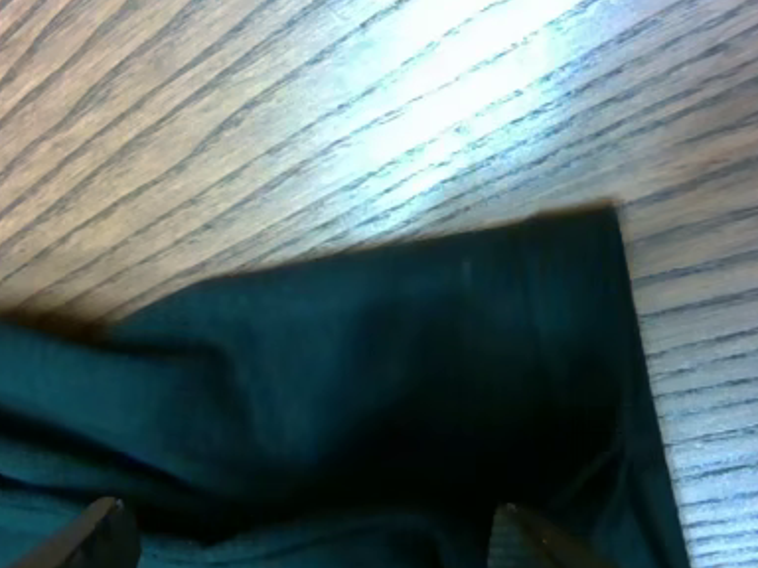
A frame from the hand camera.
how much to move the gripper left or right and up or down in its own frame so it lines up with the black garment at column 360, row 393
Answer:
It's 13 mm to the right and 24 mm down.
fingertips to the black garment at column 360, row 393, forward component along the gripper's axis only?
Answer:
Close to 76 mm.
